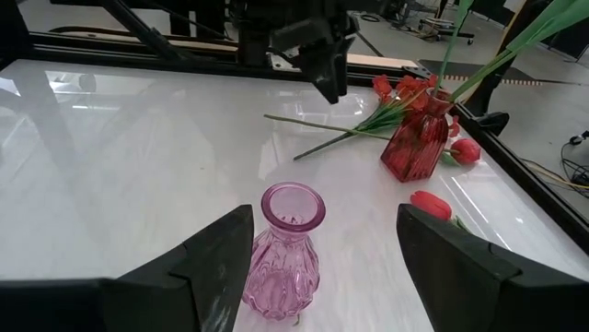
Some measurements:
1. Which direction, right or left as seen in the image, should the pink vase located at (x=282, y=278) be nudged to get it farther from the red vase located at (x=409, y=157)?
left
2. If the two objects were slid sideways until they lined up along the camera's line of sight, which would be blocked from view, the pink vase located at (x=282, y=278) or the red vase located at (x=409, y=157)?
the red vase
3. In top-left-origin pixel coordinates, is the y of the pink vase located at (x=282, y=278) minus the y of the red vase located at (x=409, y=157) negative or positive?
positive
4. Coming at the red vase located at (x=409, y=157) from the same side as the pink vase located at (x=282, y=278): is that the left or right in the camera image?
left
